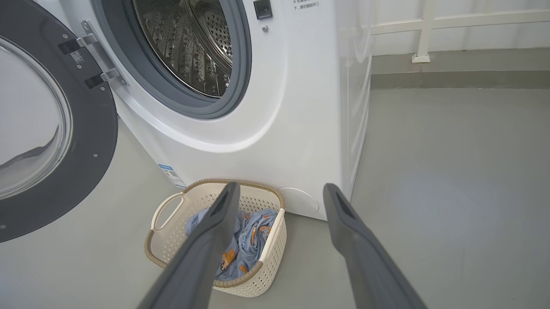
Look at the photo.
Where along the depth axis is the surface at <373, 147>, counting from the camera? Give it in centimetres. Just the number. 67.0
Tell me the distance from the camera to the door hinge @ <108, 75>. Give it in centimetres. Just the number. 43.8
what depth is the surface at <248, 213> at
Give it in centimetres. Just the number. 54.9
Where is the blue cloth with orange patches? It is in the basket on the floor.
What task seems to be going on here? Loading or unloading laundry
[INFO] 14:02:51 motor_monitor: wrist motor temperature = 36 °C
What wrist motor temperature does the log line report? The log line reports a wrist motor temperature of 36 °C.
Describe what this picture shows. A gripper's two dark fingers point toward a white front-loading washing machine with its round door open and a beige basket holding patterned cloth on the grey floor in front of it.
